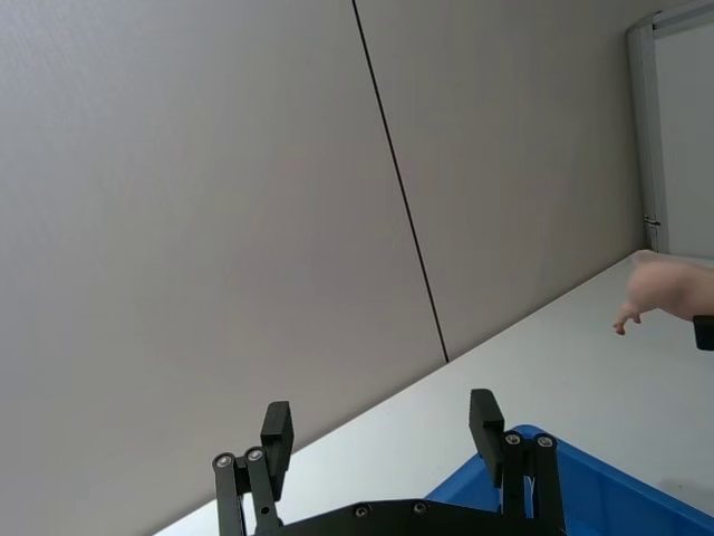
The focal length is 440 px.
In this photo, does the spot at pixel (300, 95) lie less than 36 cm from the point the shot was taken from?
Nope.

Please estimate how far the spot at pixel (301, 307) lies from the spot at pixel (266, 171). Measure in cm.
~16 cm

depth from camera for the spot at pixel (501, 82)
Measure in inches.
23 in or so.

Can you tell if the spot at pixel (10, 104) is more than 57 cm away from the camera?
Nope.

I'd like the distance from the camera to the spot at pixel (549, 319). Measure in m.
0.63 m, roughly.

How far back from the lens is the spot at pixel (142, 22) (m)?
Its depth is about 0.40 m.

